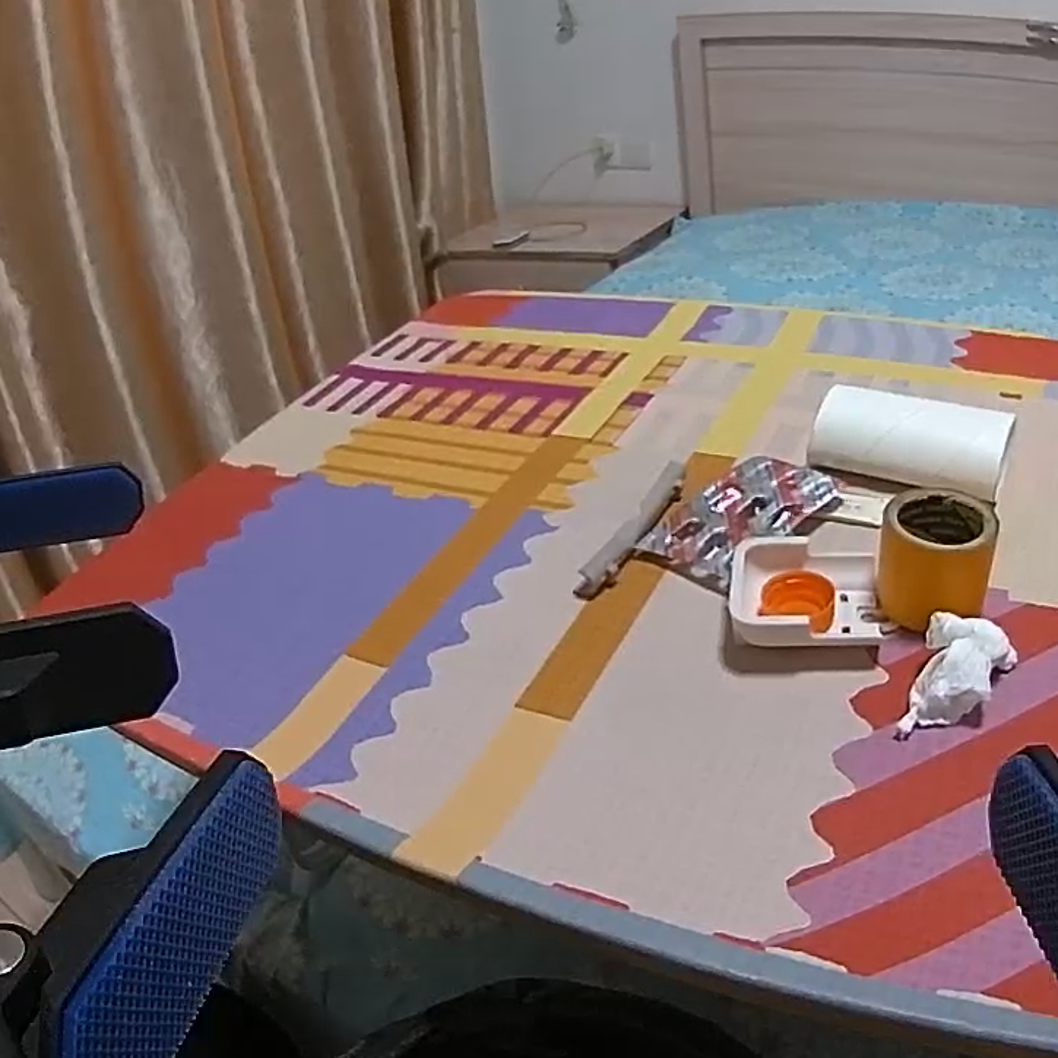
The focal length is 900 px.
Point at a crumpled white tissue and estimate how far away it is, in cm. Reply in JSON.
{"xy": [957, 672], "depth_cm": 30.9}
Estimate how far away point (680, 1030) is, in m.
0.320
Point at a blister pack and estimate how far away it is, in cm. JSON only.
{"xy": [746, 504], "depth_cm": 42.3}
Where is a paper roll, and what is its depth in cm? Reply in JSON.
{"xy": [911, 434], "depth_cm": 43.0}
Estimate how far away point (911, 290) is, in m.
1.465
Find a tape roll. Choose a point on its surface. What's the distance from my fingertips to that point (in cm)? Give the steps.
Where the fingertips would meet: pixel (657, 769), depth ~ 12.9 cm
Tape roll: pixel (935, 558), depth ~ 33.3 cm
Ahead = object depth - fingertip depth = 33.3 - 12.9 = 20.4 cm
Right of the fingertips ~ 10.8 cm
Down from the fingertips ~ -2.2 cm
Distance = sqrt(ahead**2 + right**2 + down**2) = sqrt(20.4**2 + 10.8**2 + (-2.2)**2) = 23.2 cm
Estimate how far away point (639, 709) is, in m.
0.336
